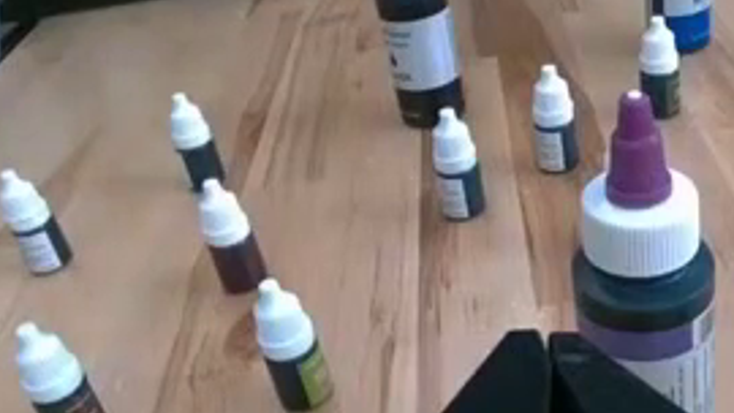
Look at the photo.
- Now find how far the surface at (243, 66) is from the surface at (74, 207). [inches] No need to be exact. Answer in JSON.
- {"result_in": 6}
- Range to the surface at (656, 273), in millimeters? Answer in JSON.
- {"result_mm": 193}
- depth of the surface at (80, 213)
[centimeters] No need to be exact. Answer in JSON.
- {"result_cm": 45}
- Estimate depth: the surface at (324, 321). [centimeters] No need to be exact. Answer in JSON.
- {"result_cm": 34}
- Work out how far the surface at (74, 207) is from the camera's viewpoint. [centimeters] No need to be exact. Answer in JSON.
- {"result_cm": 46}
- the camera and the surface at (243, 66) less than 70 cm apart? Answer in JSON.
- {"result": true}
